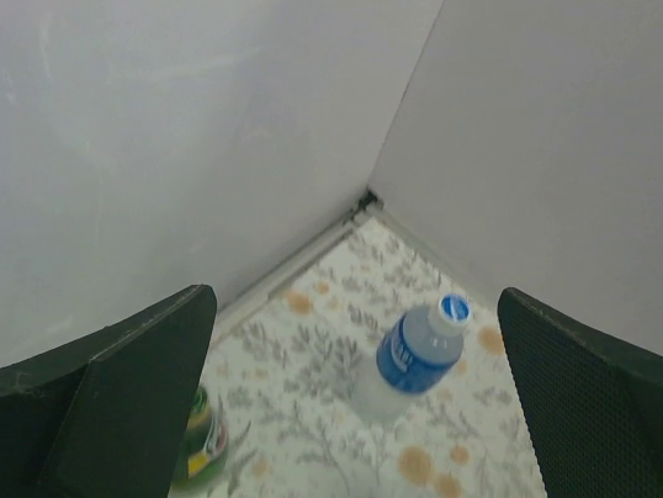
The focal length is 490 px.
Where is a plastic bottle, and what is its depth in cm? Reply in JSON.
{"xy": [420, 349], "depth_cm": 40.8}
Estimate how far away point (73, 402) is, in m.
0.079
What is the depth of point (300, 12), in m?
0.344
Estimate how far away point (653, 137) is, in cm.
47.1
